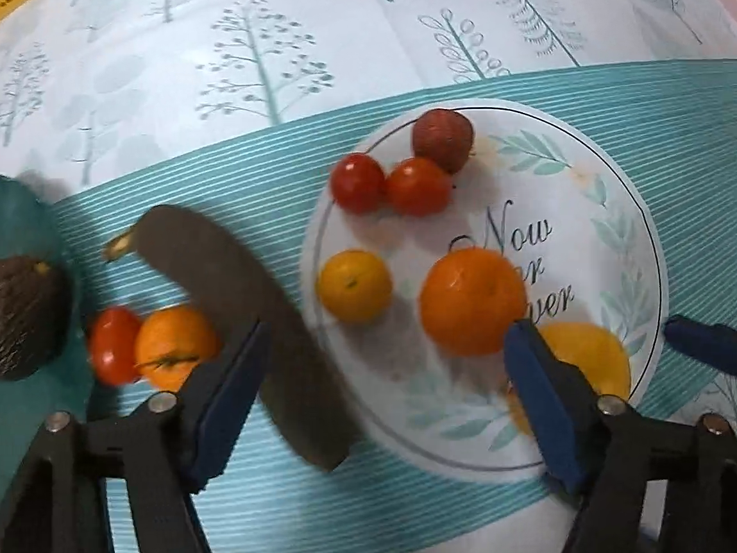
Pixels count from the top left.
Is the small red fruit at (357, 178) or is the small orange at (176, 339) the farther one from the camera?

the small red fruit

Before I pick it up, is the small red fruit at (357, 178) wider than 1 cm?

yes

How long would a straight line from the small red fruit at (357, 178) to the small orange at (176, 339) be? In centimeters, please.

about 10.3 cm

